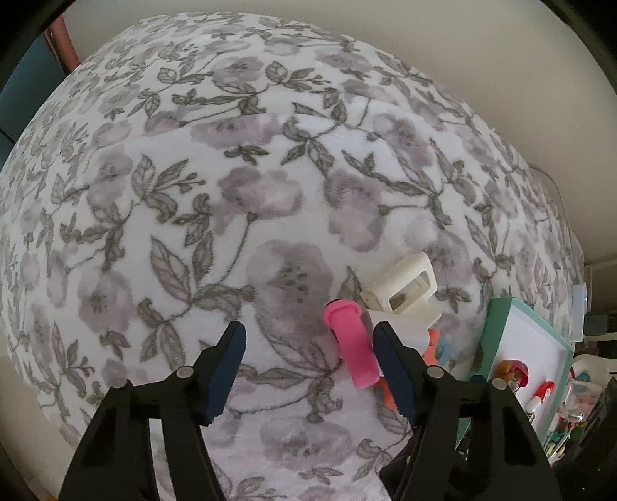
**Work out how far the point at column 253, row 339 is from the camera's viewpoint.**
Roughly 16 cm

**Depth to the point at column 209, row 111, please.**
Roughly 18 cm

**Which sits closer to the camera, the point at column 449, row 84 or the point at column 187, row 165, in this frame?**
The point at column 187, row 165

